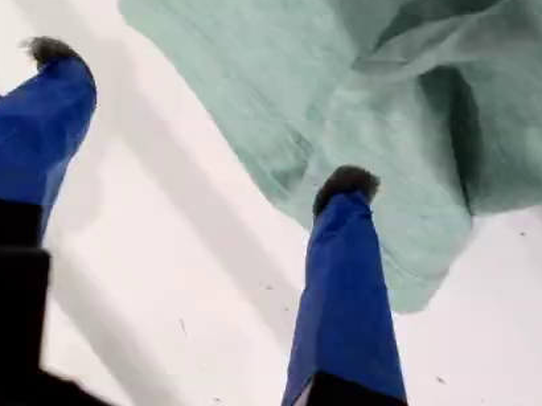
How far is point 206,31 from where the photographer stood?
0.902 ft

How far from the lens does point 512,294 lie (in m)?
0.25

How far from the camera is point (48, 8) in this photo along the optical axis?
33.9cm

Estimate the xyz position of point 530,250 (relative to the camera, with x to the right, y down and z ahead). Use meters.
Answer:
(0.097, 0.018, 0.237)

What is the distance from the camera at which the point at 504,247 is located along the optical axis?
0.24 meters

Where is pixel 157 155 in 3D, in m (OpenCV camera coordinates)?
(-0.058, -0.024, 0.346)

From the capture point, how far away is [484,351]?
265mm

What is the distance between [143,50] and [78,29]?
0.04 m

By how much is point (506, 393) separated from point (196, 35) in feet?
0.66

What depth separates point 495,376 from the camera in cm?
26.7

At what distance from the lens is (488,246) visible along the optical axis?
24.6 centimetres

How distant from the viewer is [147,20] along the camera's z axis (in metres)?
0.29

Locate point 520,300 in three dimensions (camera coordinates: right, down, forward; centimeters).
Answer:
(9.8, 3.8, 24.7)

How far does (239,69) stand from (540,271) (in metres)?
0.14

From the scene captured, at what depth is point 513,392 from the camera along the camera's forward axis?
0.27 meters
